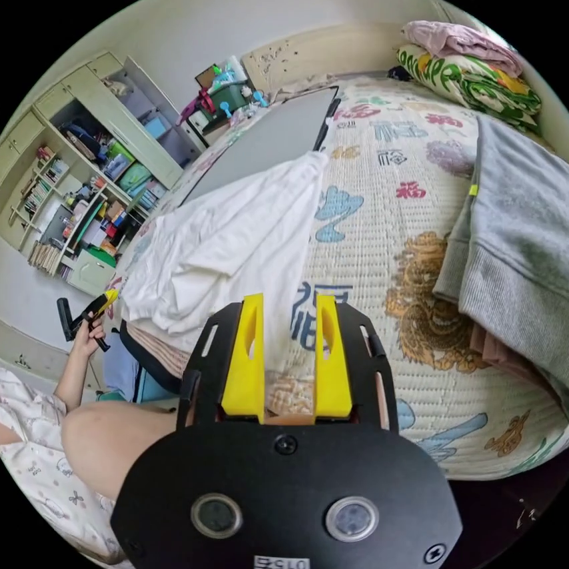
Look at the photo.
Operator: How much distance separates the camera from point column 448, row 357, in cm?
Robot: Point column 448, row 357 is at a depth of 24.9 centimetres.
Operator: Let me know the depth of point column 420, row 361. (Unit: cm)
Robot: Point column 420, row 361 has a depth from the camera of 27.0 centimetres.
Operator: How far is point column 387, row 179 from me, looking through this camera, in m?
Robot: The estimated depth of point column 387, row 179 from the camera is 0.504 metres.
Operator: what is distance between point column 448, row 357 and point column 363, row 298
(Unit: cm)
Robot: The 3D distance between point column 448, row 357 and point column 363, row 298 comes to 21.0 centimetres.
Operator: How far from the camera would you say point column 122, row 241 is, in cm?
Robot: The estimated depth of point column 122, row 241 from the camera is 378.0 centimetres.
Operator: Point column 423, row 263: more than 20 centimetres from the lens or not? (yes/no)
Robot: Yes
